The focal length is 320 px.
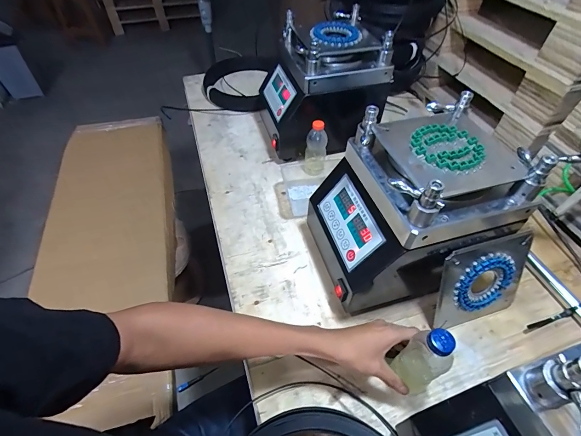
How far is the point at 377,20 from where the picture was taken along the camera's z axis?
35.97 inches

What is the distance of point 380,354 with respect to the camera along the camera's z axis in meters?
0.457

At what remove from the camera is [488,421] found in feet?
1.097

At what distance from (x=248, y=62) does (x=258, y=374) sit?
1101 millimetres

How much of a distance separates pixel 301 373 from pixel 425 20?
106.3 centimetres

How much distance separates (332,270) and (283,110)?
1.347ft

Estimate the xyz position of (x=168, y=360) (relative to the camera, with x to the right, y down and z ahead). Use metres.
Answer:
(-0.140, 0.164, 0.367)

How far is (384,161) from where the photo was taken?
52.5 cm

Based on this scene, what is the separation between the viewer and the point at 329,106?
0.792m

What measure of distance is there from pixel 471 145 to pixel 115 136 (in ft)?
3.882

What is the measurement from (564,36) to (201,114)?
97.2cm

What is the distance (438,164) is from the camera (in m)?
0.450

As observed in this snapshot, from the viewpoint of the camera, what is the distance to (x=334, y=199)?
582 mm

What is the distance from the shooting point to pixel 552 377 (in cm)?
28.0

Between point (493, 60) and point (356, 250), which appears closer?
point (356, 250)

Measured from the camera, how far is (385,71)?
2.452ft

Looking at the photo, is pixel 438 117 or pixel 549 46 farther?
pixel 549 46

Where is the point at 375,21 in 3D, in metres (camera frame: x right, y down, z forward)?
(0.245, -0.564, 0.915)

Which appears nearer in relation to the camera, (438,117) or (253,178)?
(438,117)

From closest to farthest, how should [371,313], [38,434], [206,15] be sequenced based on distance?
[38,434]
[371,313]
[206,15]

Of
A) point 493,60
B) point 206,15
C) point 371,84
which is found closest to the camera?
point 371,84

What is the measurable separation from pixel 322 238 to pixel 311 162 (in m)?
0.231

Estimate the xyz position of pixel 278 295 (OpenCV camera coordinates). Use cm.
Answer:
(-2.4, 15.0, 61.8)
